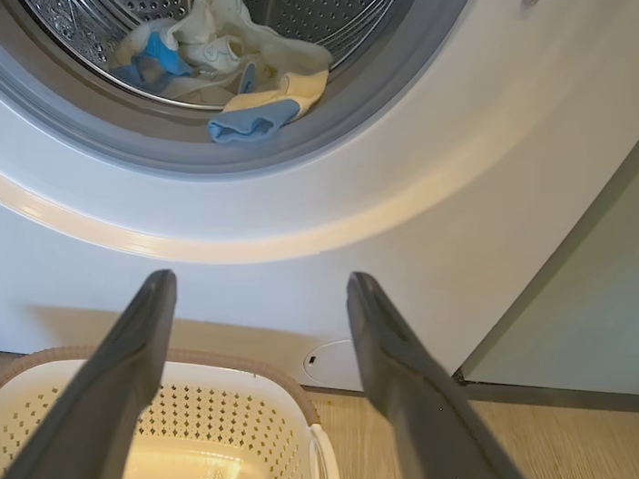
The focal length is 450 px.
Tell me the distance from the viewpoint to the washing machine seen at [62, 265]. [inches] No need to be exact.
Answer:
The washing machine seen at [62, 265] sits 15 inches from the camera.
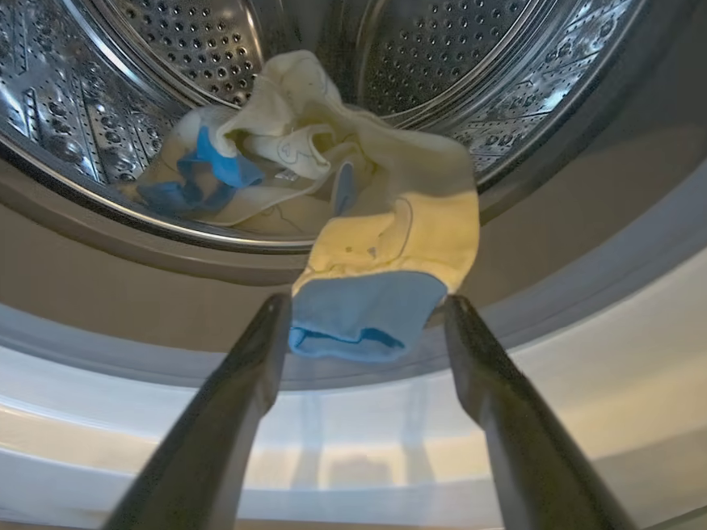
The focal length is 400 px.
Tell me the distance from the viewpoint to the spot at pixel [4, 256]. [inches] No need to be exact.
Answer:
The spot at pixel [4, 256] sits 6 inches from the camera.
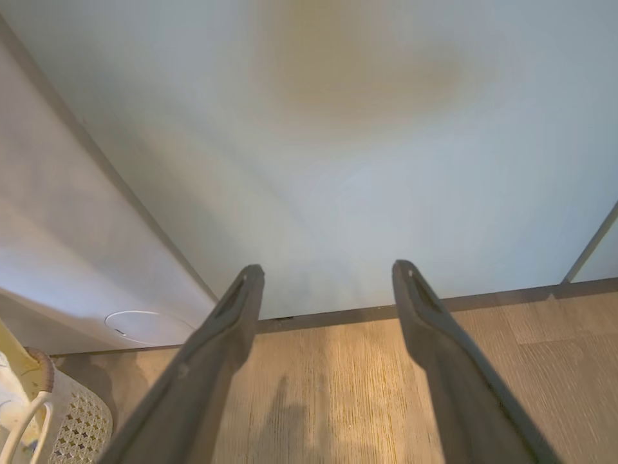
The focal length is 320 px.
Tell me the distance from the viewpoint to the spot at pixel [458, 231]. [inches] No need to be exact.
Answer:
The spot at pixel [458, 231] sits 12 inches from the camera.
